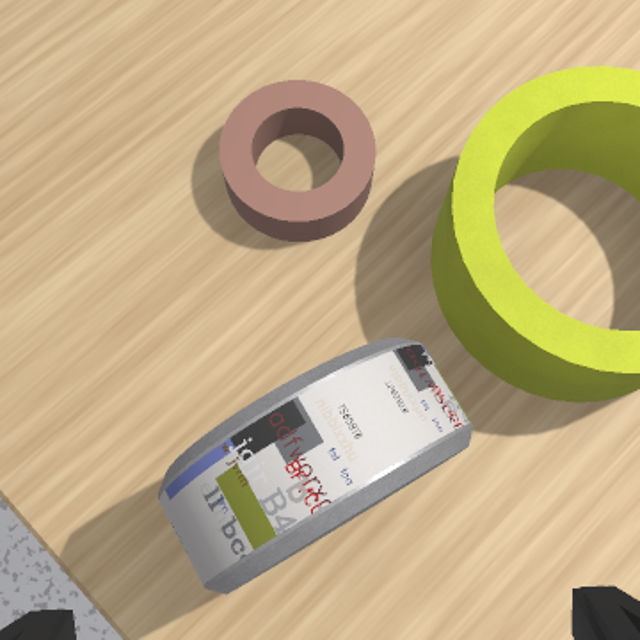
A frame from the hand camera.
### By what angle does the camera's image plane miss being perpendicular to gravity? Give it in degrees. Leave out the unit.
16

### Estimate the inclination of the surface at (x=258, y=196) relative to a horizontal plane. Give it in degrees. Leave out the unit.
1

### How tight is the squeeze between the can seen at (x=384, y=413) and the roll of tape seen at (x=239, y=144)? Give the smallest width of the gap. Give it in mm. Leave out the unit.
56

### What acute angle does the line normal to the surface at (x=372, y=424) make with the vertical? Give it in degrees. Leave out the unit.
19

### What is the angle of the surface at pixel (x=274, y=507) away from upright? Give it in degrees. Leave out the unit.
69

